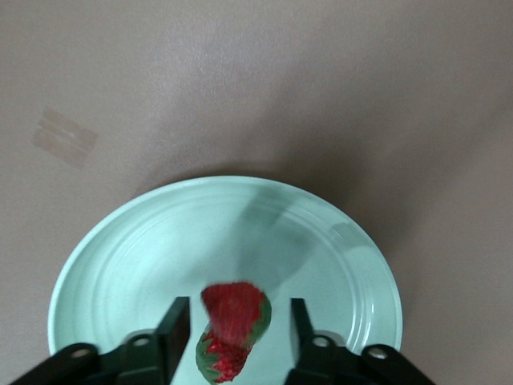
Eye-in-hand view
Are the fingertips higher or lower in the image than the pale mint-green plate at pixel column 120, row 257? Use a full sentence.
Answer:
The fingertips are lower in the image.
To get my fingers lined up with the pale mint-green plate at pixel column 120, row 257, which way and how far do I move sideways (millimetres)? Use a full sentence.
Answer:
Centering the tool tip on the pale mint-green plate at pixel column 120, row 257 calls for a sideways translation of 68 mm to the left.
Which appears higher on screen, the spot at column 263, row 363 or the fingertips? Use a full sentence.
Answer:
The fingertips are higher in the camera image.
